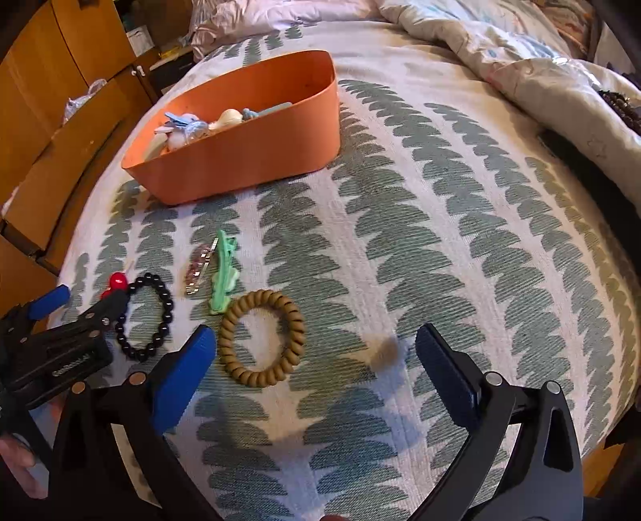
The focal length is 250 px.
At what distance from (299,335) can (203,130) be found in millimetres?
215

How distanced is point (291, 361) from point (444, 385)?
0.255 ft

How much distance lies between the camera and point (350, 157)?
180 millimetres

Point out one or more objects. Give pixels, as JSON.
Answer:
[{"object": "rumpled duvet", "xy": [521, 60]}, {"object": "black bracelet", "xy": [150, 317]}, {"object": "tan coil hair tie", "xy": [262, 339]}]

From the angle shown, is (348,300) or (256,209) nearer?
(348,300)

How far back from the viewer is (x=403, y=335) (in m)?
0.122

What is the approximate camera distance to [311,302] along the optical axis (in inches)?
5.59

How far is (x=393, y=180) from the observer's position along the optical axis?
0.162 meters

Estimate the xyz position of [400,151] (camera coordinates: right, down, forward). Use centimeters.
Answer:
(6.5, -8.2, 17.2)

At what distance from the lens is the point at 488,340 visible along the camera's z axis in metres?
0.109

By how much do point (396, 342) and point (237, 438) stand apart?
0.105 metres

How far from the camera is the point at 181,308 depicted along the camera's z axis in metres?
0.160

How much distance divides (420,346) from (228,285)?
0.397ft

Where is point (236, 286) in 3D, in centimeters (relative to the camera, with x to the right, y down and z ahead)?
(-5.3, 1.9, 15.9)

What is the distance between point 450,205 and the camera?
149 mm

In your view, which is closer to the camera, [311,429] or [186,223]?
[311,429]

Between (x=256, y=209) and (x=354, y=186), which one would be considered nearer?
(x=354, y=186)

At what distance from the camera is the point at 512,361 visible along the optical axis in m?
0.100
